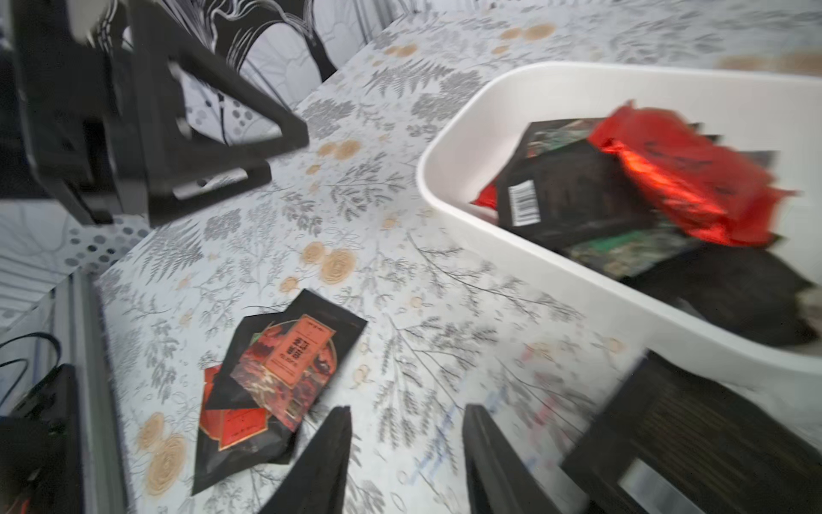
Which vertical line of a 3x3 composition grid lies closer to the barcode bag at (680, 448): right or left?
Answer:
right
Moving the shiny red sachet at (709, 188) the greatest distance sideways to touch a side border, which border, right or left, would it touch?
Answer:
left
